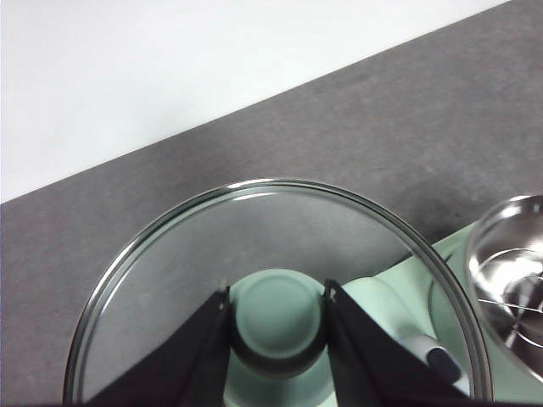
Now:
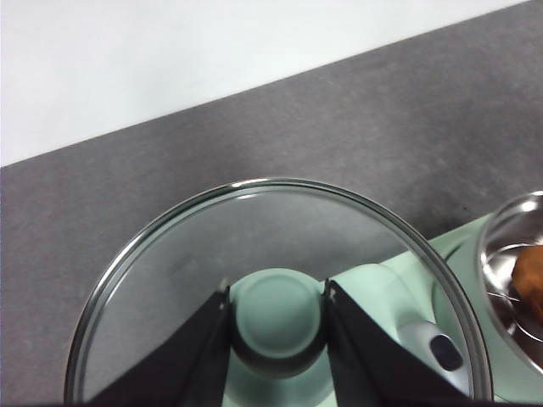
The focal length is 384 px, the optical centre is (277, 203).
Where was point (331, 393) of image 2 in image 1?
moved
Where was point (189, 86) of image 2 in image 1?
[176, 113]
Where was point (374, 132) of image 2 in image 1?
[361, 145]
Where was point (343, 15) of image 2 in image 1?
[321, 34]
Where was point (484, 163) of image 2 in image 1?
[471, 167]
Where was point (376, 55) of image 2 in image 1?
[357, 69]
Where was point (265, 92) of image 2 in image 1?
[252, 113]
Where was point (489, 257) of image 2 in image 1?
[482, 264]
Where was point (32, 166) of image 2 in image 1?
[26, 203]
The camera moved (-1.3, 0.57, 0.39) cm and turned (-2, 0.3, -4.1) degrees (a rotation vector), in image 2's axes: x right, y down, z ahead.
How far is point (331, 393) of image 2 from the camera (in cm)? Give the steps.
Same point in image 1: it moved, so can't triangulate
Estimated depth: about 12.2 cm
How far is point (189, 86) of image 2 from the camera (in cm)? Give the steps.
Same point in image 1: (176, 113)
Lens distortion: small
Corrected for the turn = (176, 113) rotated by (2, -0.3, 4.1) degrees = (180, 91)
Parallax in x = 180 - 189 = -9 px, too small to triangulate
Estimated depth: about 50.2 cm
